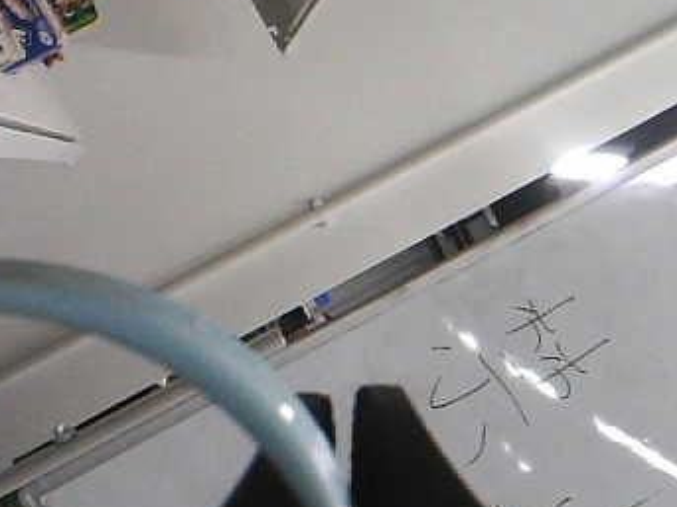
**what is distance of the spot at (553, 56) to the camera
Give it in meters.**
About 1.371 meters from the camera.

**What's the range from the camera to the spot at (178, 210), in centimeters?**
Close to 133.2 centimeters.

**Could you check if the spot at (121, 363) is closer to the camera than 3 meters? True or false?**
true

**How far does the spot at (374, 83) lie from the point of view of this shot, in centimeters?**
I'd say 134.2 centimeters.

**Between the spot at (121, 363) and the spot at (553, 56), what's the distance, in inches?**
That's roughly 29.2 inches.

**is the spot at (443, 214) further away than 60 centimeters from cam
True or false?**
true

